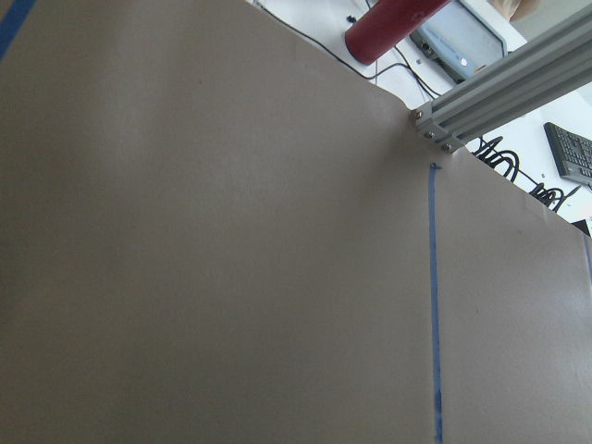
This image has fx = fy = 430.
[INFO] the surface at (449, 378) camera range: 39.8 centimetres
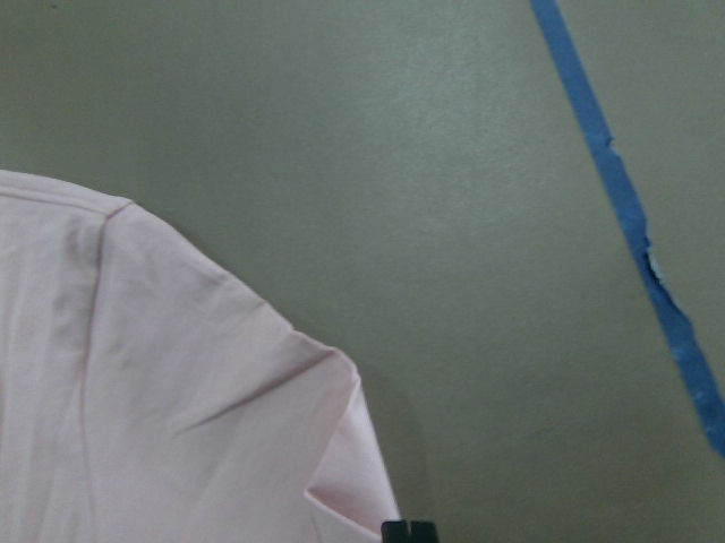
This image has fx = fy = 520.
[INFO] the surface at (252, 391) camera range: 19.7 centimetres
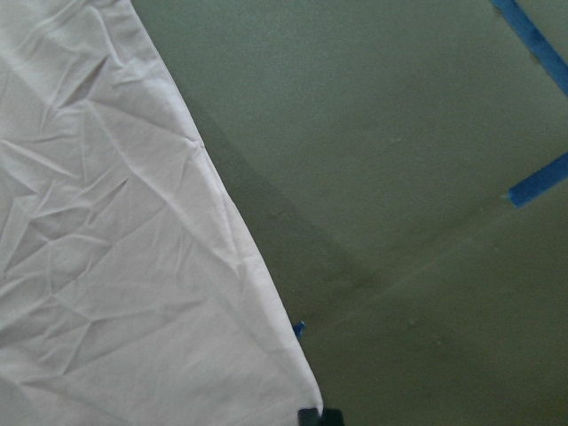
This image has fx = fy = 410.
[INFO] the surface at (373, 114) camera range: 21.9 centimetres
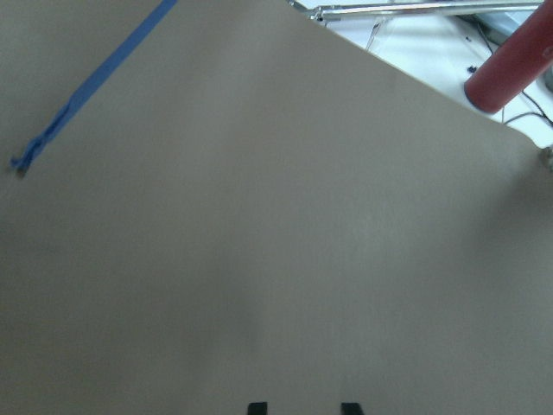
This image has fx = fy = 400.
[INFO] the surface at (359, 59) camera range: 37.1 centimetres
